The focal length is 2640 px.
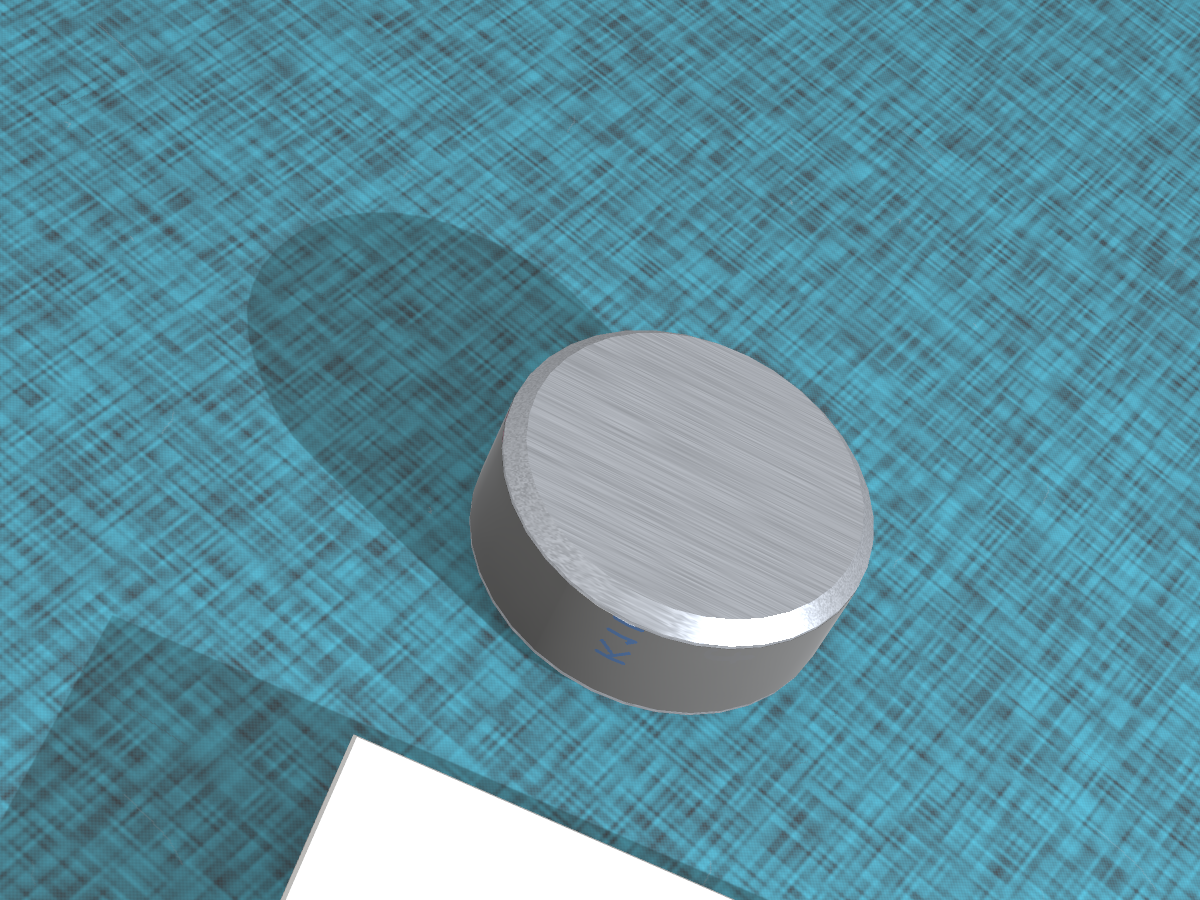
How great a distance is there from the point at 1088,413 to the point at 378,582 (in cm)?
20.3

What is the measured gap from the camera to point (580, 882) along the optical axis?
1.653 ft

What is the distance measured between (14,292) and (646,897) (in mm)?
201

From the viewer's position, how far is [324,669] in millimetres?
550

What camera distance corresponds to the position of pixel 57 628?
536mm

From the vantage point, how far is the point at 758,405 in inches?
23.07

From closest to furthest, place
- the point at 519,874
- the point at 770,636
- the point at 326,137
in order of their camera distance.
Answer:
the point at 519,874
the point at 770,636
the point at 326,137

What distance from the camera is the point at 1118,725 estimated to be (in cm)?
60.8

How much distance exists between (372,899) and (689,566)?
0.106 meters

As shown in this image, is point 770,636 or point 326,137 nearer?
point 770,636

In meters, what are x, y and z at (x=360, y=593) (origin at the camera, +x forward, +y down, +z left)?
(0.565, 0.031, 0.051)

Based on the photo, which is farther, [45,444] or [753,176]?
[753,176]

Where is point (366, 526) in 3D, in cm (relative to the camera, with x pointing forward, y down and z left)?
(57.6, 1.7, 5.1)

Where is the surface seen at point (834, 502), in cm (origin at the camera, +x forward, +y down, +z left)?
(57.5, 1.1, -5.1)

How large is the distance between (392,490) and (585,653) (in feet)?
0.204

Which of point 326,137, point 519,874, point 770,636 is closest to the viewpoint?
point 519,874

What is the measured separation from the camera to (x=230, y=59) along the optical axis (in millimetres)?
652

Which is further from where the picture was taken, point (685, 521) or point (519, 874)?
point (685, 521)

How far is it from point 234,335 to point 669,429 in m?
0.103

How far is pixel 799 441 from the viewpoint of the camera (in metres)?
0.583

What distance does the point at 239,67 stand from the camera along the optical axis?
2.137 ft

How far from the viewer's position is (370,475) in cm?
58.5

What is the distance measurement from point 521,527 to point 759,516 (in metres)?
0.053
